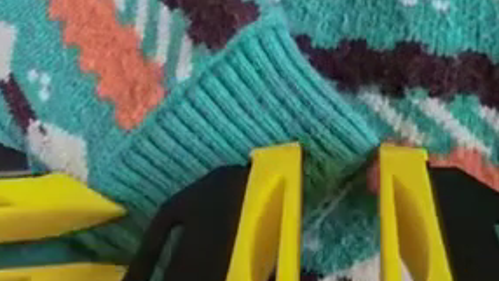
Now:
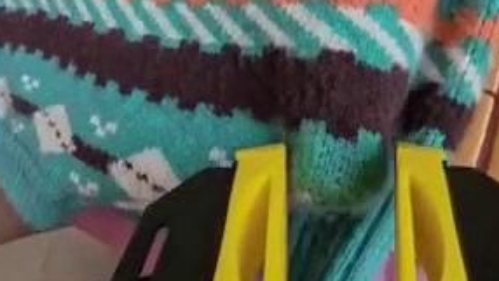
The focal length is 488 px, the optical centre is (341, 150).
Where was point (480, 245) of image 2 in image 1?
on the gripper
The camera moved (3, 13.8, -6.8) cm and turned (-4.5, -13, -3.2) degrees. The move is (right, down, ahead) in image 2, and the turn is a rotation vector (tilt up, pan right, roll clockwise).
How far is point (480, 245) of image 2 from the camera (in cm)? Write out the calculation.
In image 1: it moves with the camera, so can't triangulate
Depth ≈ 8.8 cm
